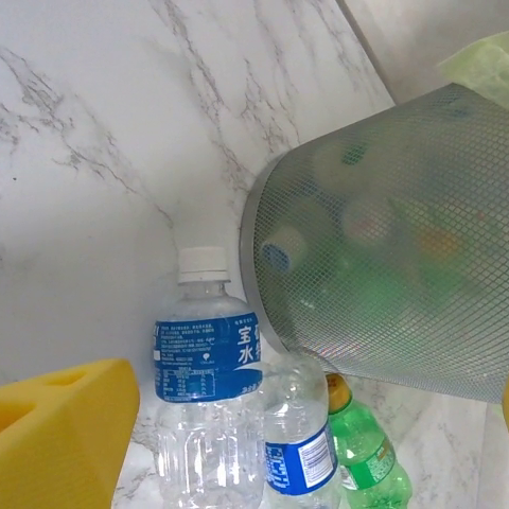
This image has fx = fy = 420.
Prompt: Looking at this photo, which direction (right or left) should the gripper shift to avoid the yellow cap seen at (339, 391)?
Response: left

Prompt: Looking through the camera, how would the green bottle seen at (374, 481) have to move, left/right, up/down and forward/back, to end up at the yellow cap seen at (339, 391)?
Response: 3.1 cm to the left; 8.1 cm up; 0.8 cm back

